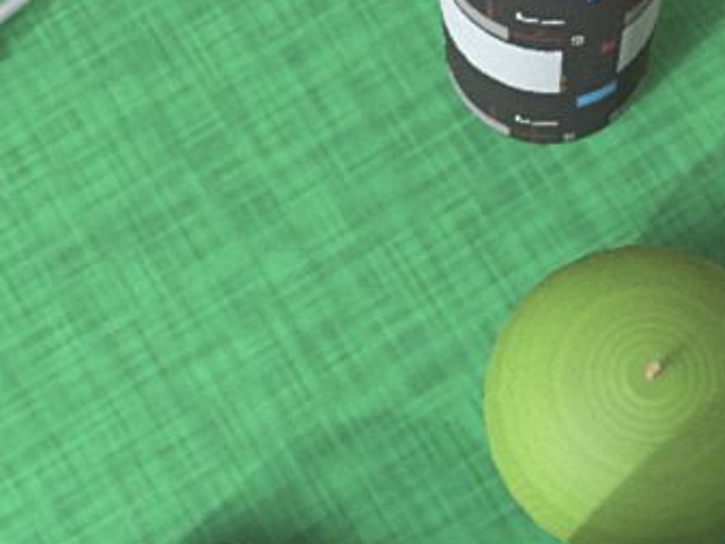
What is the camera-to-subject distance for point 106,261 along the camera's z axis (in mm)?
588

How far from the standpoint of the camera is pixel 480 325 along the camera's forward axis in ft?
1.887

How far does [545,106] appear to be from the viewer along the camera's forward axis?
0.547 m

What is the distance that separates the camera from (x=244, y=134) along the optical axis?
59.4cm
